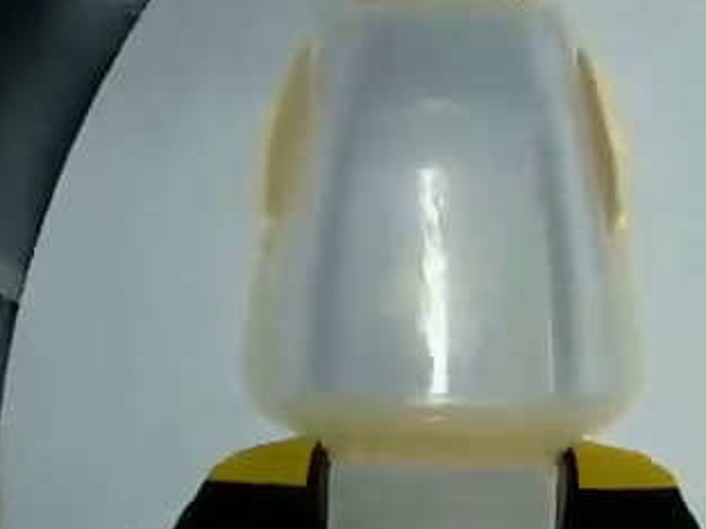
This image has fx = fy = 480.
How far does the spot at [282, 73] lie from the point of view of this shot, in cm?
Somewhere near 26.8 centimetres.
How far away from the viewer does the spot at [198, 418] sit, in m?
The depth is 0.196 metres.
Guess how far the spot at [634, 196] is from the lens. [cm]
Somewhere near 20.4 centimetres.
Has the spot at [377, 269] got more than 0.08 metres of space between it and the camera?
Yes.
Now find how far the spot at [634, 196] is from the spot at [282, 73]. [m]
0.209 metres
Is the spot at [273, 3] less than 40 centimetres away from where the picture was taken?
Yes.
